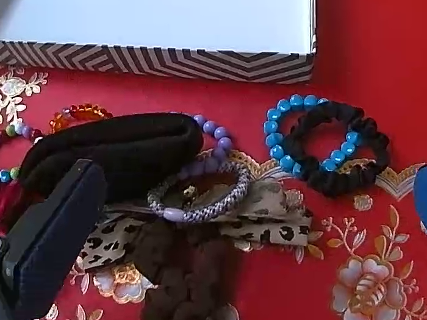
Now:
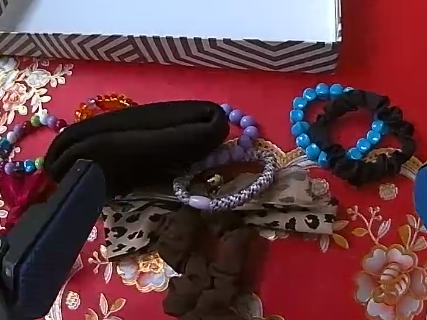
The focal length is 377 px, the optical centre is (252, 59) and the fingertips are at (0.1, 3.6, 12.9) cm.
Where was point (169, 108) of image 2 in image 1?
[145, 120]
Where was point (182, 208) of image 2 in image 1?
[157, 220]
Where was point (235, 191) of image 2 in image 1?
[210, 203]
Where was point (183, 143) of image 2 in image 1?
[159, 154]
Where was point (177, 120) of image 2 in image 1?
[152, 132]
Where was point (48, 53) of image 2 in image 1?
[23, 62]
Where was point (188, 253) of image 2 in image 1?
[164, 265]
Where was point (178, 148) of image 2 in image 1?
[154, 159]
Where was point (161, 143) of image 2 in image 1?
[138, 154]
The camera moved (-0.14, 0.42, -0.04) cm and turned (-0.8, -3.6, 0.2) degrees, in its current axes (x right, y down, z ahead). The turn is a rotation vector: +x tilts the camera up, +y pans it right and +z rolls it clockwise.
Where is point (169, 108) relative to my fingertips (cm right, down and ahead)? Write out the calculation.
Match in image 1: (145, 120)
Lens distortion: small
Without the rotation = (145, 120) rotated by (0.8, 3.6, -0.2) degrees = (171, 114)
Parallax in y = 114 - 108 = 6 px, too small to triangulate
Depth by eye ≈ 20.3 cm
Right of the camera = (x - centre x) * depth / focal length = (169 - 252) * 20.3 / 377 = -4.5 cm
Down from the camera = (y - centre y) * depth / focal length = (108 - 59) * 20.3 / 377 = 2.6 cm
Offset = (right, down, depth) - fingertips = (-4.5, 2.6, 20.3) - (0.1, 3.6, 12.9) = (-4.6, -1.0, 7.4) cm
Would the fingertips close on that exact spot? no
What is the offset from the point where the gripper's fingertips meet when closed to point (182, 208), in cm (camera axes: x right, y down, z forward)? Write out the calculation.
Match in image 1: (157, 220)
Lens distortion: too large to triangulate
Depth by eye ≈ 19.9 cm
Right of the camera ≈ -4.0 cm
Down from the camera ≈ 8.4 cm
Offset = (right, down, depth) - fingertips = (-4.0, 8.4, 19.9) - (0.1, 3.6, 12.9) = (-4.1, 4.8, 7.0) cm
Would the fingertips close on that exact spot? no
